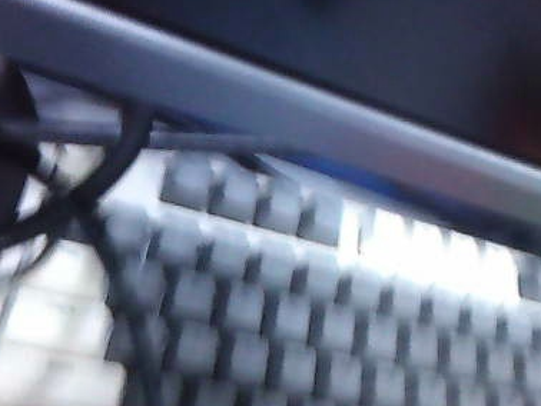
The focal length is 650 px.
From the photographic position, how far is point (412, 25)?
0.100m

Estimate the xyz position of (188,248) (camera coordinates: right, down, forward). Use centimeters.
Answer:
(-3.0, 1.7, 24.9)

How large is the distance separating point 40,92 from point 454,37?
0.195 m

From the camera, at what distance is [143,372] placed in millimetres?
224

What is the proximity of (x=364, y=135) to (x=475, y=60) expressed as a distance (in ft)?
0.082

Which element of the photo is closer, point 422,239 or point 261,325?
point 261,325

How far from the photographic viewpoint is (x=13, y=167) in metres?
0.248

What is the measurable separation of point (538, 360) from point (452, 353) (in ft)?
0.149

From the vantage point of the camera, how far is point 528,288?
0.292m

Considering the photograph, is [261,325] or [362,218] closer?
[261,325]

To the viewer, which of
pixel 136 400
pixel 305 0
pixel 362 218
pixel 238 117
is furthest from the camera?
pixel 362 218

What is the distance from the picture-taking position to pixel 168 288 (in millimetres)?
240

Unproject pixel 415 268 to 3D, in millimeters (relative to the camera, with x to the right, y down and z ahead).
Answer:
(63, 28, 277)

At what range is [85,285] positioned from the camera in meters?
0.233

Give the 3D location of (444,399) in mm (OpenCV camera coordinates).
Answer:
(69, 79, 251)

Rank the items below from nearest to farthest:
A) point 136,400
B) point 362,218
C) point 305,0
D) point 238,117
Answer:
point 305,0, point 238,117, point 136,400, point 362,218

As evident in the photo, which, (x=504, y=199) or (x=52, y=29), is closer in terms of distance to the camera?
(x=52, y=29)

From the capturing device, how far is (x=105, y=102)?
267 millimetres

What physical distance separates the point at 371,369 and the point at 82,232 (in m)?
0.118

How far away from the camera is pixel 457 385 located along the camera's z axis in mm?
256

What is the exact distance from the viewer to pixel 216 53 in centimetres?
10.9

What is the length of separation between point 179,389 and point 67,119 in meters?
0.110

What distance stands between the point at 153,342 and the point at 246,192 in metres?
0.071
